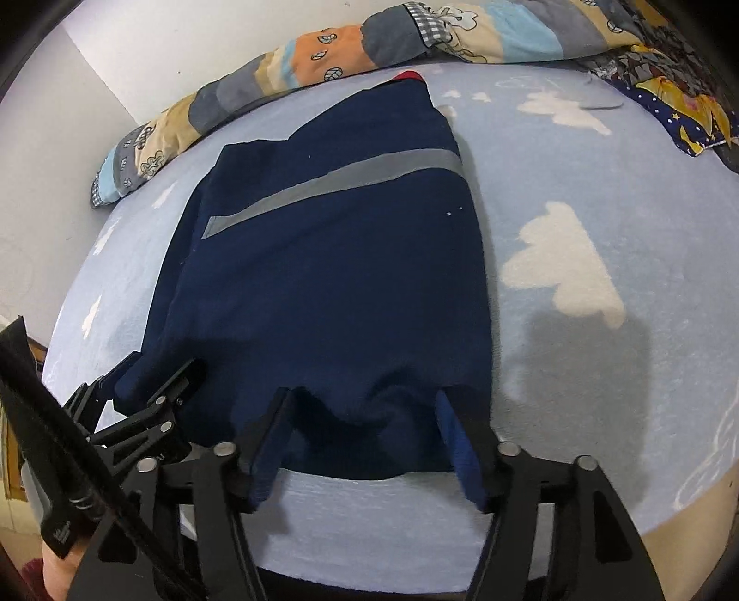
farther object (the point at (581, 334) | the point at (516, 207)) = point at (516, 207)
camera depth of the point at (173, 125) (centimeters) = 51.3
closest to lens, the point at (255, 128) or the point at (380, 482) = point at (380, 482)
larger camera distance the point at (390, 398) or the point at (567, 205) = point at (567, 205)
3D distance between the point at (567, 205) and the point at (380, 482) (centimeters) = 23.8
